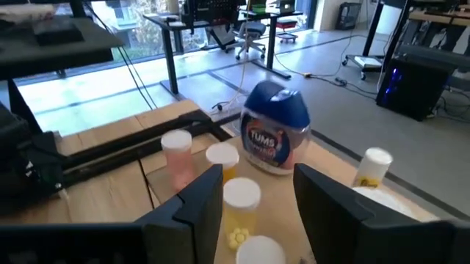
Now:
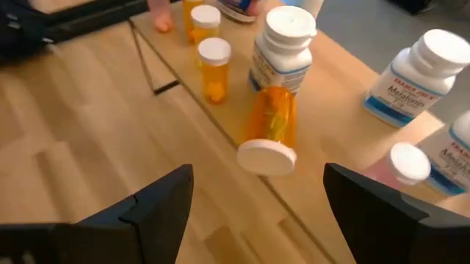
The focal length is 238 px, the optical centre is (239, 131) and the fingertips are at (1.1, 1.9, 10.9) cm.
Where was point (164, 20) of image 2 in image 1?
[185, 181]
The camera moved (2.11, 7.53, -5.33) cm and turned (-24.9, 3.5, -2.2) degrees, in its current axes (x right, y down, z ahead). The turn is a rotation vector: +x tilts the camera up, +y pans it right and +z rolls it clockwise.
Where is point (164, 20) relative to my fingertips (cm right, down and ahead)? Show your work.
Match in image 1: (185, 181)
Lens distortion: small
With the camera's turn undone = (185, 181) rotated by (24.9, -3.5, 2.2) degrees = (169, 73)
Parallax in y = 73 - 20 = 53 px
Pixels from centre = 73 - 131 = -58 px
Depth = (focal length * move down - pixels from centre * move ahead) / parallax = (238 * 7.53 - (-58) * (-5.33)) / 53 = (1792.14 - 309.14) / 53 = 1483 / 53 = 28.0 cm
Right of the camera = (x - centre x) * depth / focal length = (164 - 239) * 28.0 / 238 = -8.8 cm
Down from the camera = (y - centre y) * depth / focal length = (20 - 131) * 28.0 / 238 = -13.1 cm
From the fingertips = (right, down, depth) - fingertips = (-8.8, -13.1, 28.0) - (1.1, 1.9, 10.9) = (-9.9, -15.0, 17.1) cm
Would closing now pinch that exact spot? no
